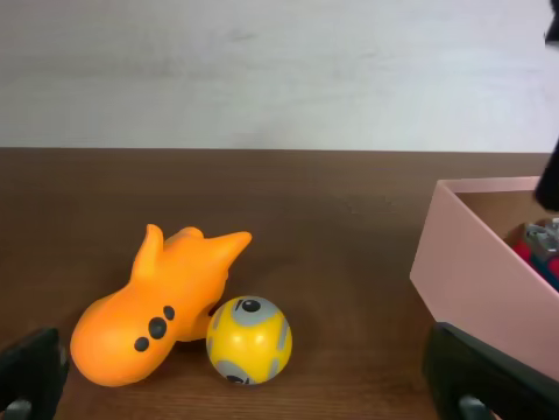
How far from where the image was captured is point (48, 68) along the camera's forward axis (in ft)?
1.773

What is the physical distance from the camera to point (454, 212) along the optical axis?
0.286 meters

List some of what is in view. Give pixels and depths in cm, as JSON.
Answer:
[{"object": "yellow ball", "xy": [247, 340], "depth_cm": 23.3}, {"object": "box wall", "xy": [492, 306], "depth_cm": 25.0}, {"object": "orange toy", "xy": [160, 308], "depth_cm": 25.0}]

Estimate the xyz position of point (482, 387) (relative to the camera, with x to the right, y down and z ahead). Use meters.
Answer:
(0.039, 0.035, 0.076)

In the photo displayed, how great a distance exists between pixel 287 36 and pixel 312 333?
16.20 inches

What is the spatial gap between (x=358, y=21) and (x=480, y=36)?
0.172 meters

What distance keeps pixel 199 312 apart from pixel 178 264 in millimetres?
39

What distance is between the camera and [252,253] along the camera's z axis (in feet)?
1.266

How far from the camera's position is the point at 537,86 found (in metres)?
0.583

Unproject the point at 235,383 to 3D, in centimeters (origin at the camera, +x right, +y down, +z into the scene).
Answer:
(-3.1, 12.1, 26.1)

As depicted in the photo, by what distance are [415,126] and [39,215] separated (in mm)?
548

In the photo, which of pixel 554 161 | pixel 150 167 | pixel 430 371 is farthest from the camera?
pixel 150 167

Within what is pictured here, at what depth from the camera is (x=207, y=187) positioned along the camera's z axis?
1.650ft

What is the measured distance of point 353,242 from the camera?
412 millimetres

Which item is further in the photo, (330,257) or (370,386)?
(330,257)

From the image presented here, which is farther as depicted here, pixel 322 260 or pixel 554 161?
pixel 322 260

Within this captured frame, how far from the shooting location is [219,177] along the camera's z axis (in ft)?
1.731

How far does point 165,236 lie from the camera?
0.404 m
